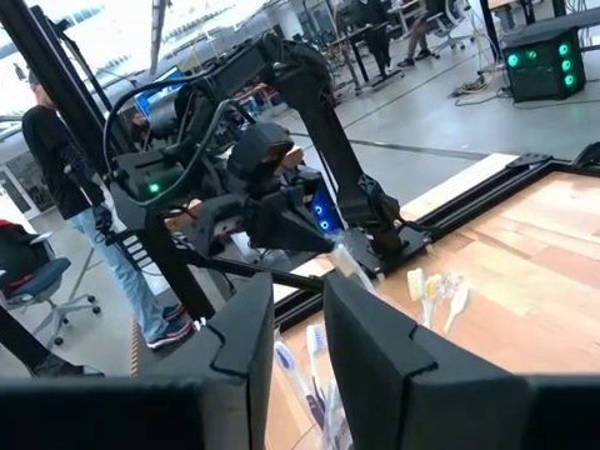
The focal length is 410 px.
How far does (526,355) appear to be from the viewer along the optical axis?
508 millimetres

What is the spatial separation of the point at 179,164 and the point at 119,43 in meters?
5.223

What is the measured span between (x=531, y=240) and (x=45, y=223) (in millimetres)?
5323

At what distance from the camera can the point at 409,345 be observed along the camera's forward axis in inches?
2.73

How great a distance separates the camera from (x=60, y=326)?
11.361 feet

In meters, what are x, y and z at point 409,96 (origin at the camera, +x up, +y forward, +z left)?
(1.617, 5.235, -1.365)

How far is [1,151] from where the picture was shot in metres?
4.457

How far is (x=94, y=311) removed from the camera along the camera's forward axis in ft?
11.465

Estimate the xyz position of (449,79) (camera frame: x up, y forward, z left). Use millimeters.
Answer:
(1810, 5187, -1840)

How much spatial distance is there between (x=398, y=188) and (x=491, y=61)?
2.416 m

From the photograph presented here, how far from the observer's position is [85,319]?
135.51 inches

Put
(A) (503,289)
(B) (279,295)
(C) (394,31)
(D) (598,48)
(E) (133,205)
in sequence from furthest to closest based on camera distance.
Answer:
(C) (394,31) > (D) (598,48) > (B) (279,295) > (A) (503,289) > (E) (133,205)

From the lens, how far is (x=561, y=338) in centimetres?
51.0

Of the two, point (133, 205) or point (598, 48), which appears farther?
point (598, 48)

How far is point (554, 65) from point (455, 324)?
344.0 cm

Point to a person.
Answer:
(64,138)

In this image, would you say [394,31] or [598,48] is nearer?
[598,48]

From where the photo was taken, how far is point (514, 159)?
35.69 inches
